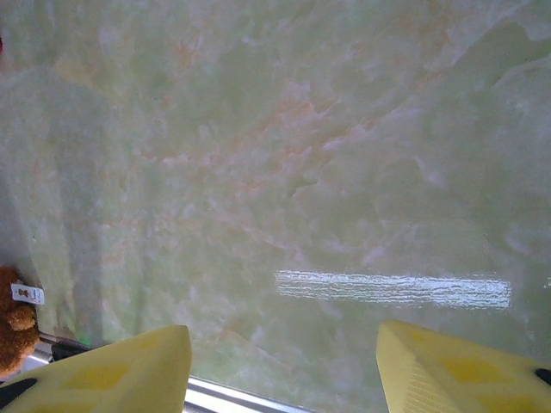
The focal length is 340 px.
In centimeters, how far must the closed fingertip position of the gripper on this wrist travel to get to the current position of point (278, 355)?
25.5

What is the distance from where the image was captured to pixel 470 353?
0.07 meters

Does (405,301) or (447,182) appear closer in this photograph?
(447,182)

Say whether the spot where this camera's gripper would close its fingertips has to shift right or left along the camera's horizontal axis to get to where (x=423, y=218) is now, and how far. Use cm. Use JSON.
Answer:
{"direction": "right", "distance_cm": 9.8}

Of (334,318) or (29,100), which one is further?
(29,100)

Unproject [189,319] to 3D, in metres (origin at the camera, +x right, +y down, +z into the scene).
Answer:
(-0.100, 0.128, 0.380)

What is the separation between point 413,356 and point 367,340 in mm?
220

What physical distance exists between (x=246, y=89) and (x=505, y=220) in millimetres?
209

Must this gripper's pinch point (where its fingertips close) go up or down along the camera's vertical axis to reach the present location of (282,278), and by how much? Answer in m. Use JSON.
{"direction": "down", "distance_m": 0.027}

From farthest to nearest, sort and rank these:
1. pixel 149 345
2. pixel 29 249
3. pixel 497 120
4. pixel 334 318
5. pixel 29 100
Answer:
pixel 29 249, pixel 29 100, pixel 334 318, pixel 497 120, pixel 149 345

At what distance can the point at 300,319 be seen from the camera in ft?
0.99

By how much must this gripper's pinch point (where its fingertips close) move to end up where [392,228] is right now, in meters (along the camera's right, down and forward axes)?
(0.081, -0.021, 0.148)

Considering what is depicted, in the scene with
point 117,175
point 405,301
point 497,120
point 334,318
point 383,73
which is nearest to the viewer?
point 497,120

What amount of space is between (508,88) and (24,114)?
560 millimetres

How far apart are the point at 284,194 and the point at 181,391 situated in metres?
0.20

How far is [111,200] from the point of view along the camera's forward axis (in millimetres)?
403

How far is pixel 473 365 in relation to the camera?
7.0cm

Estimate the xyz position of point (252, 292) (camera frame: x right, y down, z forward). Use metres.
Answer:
(-0.024, 0.082, 0.322)

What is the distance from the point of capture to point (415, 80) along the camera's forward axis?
0.21m

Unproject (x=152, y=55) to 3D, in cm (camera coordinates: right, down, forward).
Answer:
(-12.0, -14.5, 31.9)

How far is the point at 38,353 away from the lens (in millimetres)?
631

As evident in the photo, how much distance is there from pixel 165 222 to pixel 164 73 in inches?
5.97

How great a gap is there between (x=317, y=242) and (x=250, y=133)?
0.350ft

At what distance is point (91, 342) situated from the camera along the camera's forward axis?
1.684ft

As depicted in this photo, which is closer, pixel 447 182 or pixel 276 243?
pixel 447 182

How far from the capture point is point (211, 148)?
308 mm

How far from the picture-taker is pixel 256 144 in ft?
0.93
